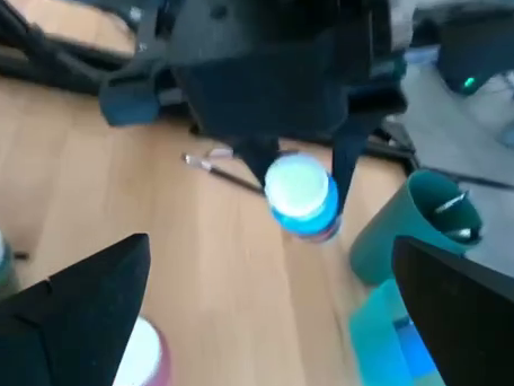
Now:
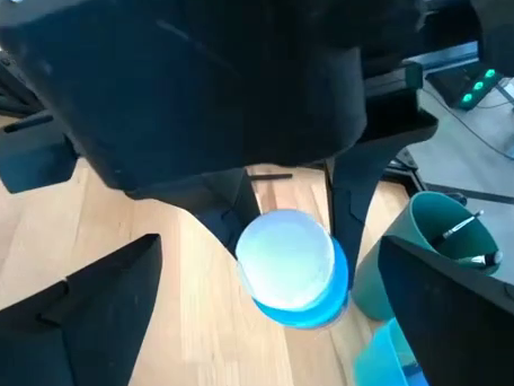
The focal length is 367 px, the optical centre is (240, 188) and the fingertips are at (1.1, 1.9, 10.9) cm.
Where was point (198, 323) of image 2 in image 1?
[215, 277]
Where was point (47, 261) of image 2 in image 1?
[83, 217]
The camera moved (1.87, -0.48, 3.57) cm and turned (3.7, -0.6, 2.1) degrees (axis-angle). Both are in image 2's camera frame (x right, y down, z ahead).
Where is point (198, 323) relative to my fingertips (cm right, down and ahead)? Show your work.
Match in image 1: (215, 277)
Lens distortion: small
With the camera's turn undone = (215, 277) rotated by (-3.7, 0.6, -2.1) degrees = (222, 303)
Shift in x = 222 - 198 = 24 px
Pixels from centre = 222 - 240 = -18 px
Depth = (focal length * move right - pixels from centre * move ahead) / shift = (367 * 1.87 - (-18) * 3.57) / 24 = (686.29 - (-64.26)) / 24 = 750.55 / 24 = 31.3 cm
Right of the camera = (x - centre x) * depth / focal length = (198 - 240) * 31.3 / 367 = -3.6 cm
Down from the camera = (y - centre y) * depth / focal length = (323 - 188) * 31.3 / 367 = 11.5 cm
From the fingertips = (right, down, depth) - fingertips = (-3.6, 11.5, 31.3) - (1.1, 1.9, 10.9) = (-4.7, 9.6, 20.4) cm
Would closing now pinch that exact spot? no
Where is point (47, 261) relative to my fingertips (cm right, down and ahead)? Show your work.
Match in image 1: (83, 217)
Lens distortion: small
With the camera's turn undone = (83, 217) rotated by (-3.7, 0.6, -2.1) degrees = (88, 247)
Shift in x = 88 - 47 = 41 px
Pixels from centre = 88 - 240 = -152 px
Depth = (focal length * move right - pixels from centre * move ahead) / shift = (367 * 1.87 - (-152) * 3.57) / 41 = (686.29 - (-542.64)) / 41 = 1228.93 / 41 = 30.0 cm
Right of the camera = (x - centre x) * depth / focal length = (47 - 240) * 30.0 / 367 = -15.8 cm
Down from the camera = (y - centre y) * depth / focal length = (261 - 188) * 30.0 / 367 = 6.0 cm
From the fingertips = (right, down, depth) - fingertips = (-15.8, 6.0, 30.0) - (1.1, 1.9, 10.9) = (-16.9, 4.1, 19.1) cm
Would closing now pinch that exact spot? no
